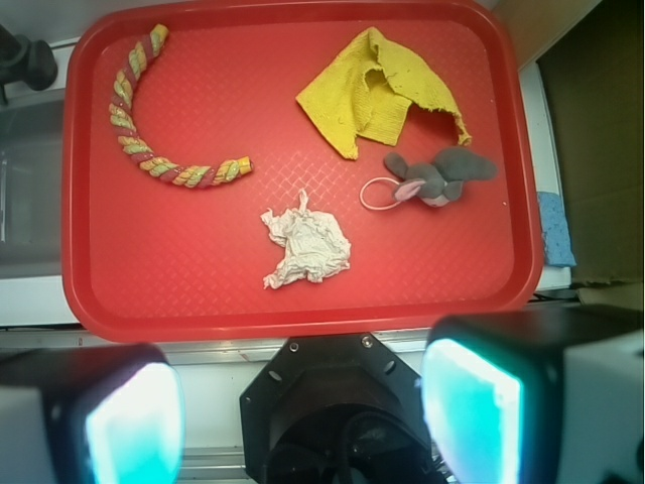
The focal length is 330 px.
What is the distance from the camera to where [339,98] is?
0.289 m

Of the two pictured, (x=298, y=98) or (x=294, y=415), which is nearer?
(x=294, y=415)

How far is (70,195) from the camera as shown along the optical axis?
27.8cm

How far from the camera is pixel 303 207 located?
270 mm

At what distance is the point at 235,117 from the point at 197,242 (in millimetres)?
117

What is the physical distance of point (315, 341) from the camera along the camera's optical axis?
272 mm

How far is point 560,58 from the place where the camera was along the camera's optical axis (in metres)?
0.288

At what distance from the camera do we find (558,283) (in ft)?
0.971

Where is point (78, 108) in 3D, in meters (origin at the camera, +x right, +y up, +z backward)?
(-0.208, 0.126, -0.286)

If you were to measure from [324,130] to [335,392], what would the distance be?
21.2 centimetres

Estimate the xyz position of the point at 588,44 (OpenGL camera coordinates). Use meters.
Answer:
(0.246, 0.176, -0.255)

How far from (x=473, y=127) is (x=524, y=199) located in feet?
0.263

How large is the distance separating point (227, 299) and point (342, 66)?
9.01 inches

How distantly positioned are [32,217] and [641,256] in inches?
20.45

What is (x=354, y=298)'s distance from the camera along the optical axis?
0.944ft

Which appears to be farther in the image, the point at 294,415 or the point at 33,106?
the point at 33,106

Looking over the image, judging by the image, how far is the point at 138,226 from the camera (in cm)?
28.9

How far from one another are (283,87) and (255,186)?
0.096 meters

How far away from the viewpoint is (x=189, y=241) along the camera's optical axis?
289 mm

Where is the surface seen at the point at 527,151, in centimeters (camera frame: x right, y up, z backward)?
(19.6, 8.4, -28.4)
